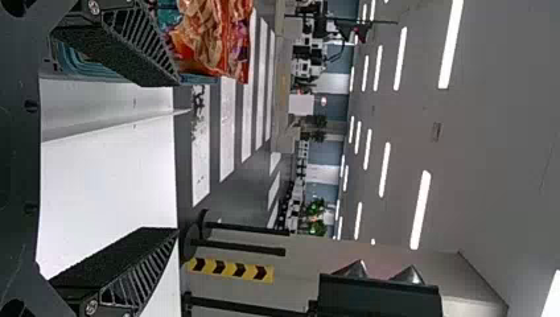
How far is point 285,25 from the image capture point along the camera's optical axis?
6.21 m

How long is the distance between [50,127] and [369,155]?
8.47 metres

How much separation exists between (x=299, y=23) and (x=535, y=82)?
4966mm

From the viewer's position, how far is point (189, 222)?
259.1cm

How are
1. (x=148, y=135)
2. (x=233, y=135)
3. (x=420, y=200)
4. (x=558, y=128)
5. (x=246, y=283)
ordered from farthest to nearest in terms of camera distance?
(x=420, y=200) > (x=233, y=135) > (x=246, y=283) > (x=558, y=128) > (x=148, y=135)

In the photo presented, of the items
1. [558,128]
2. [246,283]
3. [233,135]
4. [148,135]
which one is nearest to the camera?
[148,135]

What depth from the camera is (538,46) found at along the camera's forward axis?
7.211 ft

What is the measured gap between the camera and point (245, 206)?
4.75 m

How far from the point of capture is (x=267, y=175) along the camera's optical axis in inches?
263.18

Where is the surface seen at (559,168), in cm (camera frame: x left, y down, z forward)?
(-187.3, 7.6, 190.8)

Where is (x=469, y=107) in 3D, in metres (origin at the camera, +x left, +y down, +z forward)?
(-2.068, -0.542, 3.105)

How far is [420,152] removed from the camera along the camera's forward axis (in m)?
4.39

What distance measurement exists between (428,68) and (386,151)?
7.730 feet

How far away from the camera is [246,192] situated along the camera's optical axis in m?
4.72

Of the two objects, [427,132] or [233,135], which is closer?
[233,135]

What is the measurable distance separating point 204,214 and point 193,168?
1.901ft

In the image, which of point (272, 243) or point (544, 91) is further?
point (272, 243)

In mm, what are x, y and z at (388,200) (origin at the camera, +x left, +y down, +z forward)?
(-2235, 884, 5878)

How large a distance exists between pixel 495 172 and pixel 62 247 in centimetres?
311.7

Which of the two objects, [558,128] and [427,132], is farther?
[427,132]

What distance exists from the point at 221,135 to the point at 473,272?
9.431 feet

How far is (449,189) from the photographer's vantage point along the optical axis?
3378mm

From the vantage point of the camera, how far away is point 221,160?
331.4cm
